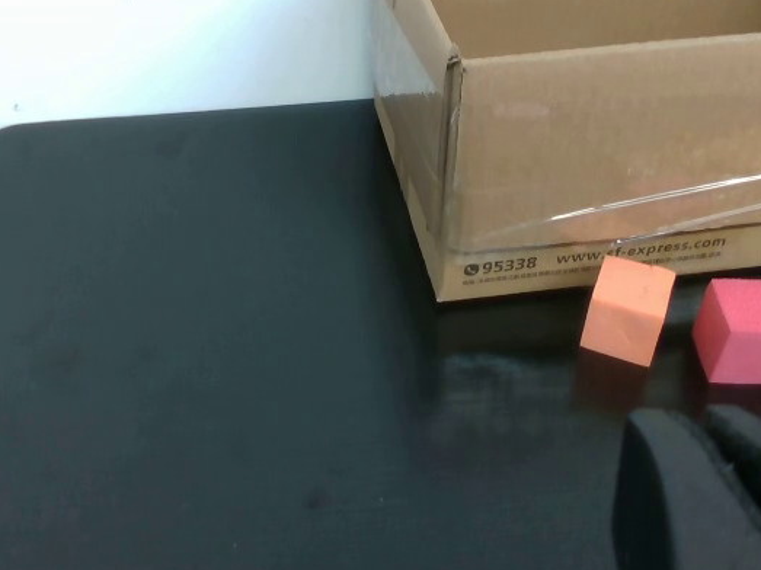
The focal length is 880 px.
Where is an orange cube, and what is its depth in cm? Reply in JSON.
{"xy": [627, 308], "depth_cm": 42.6}
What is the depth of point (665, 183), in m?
0.43
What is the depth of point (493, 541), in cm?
36.7
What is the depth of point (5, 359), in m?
0.45
